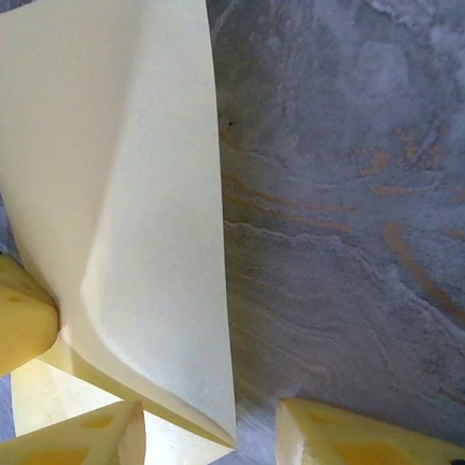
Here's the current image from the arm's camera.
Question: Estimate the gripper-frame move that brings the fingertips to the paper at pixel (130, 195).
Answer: Go 2 cm to the left, 4 cm up and 3 cm forward.

